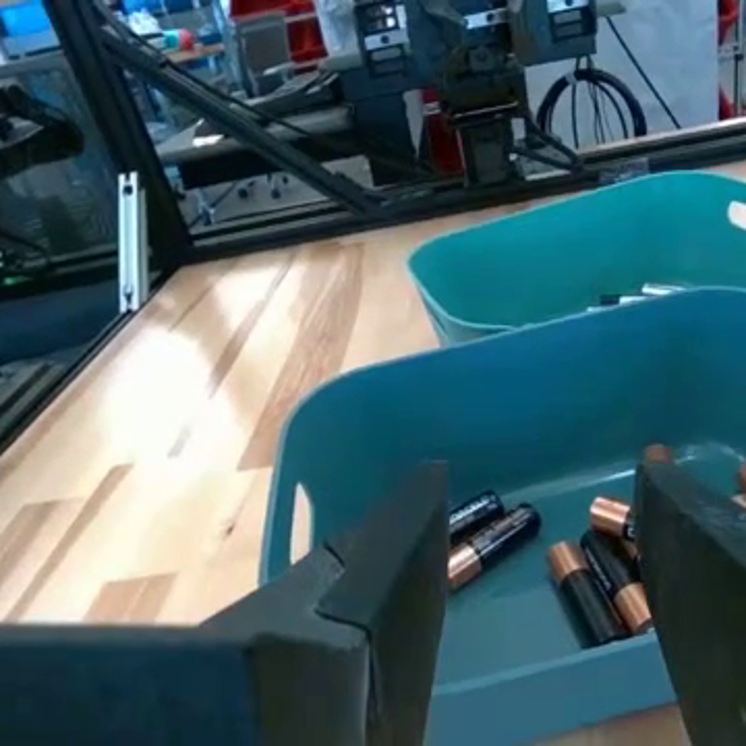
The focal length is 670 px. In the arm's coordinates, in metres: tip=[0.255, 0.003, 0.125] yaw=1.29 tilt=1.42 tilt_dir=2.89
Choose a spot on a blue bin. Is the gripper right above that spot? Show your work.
Blue bin: pixel (674, 228)
Where the gripper would land: below the image
Offset right in the image ~ 0.107 m
Offset up in the image ~ 0.342 m
Image right, in the arm's axes = (cos(yaw), sin(yaw)) = (cos(1.29), sin(1.29)) = (0.277, 0.961)
Image up, in the arm's axes = (-sin(yaw), cos(yaw)) = (-0.961, 0.277)
Move = offset right * image right + offset up * image up = 0.107 * (0.277, 0.961) + 0.342 * (-0.961, 0.277) = (-0.299, 0.198) m
New position = tip + move = (0.255, 0.003) + (-0.299, 0.198) = (-0.044, 0.201) m
Length of the move = sqrt((-0.299)**2 + 0.198**2) = 0.359 m
Lined up (within 0.02 m)? 0.359 >= 0.02, so no
